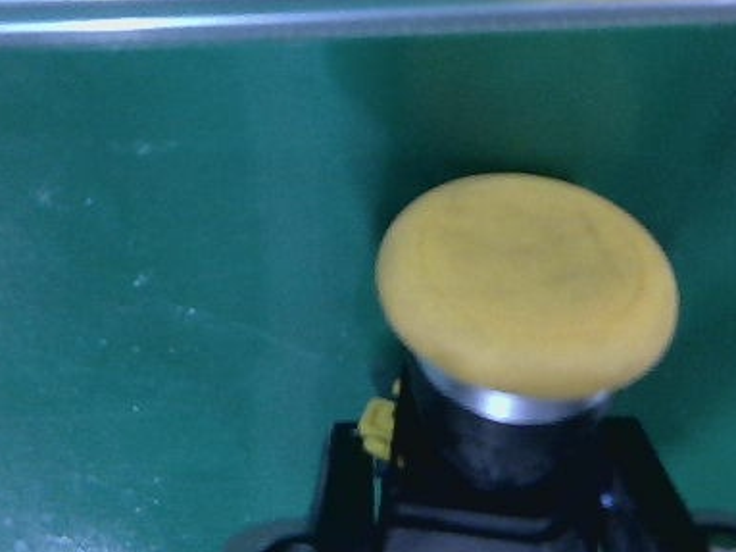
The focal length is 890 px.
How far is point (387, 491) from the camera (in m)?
0.128
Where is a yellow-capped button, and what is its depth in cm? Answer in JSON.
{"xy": [521, 285], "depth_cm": 12.0}
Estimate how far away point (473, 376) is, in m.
0.116
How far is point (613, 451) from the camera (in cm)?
14.6
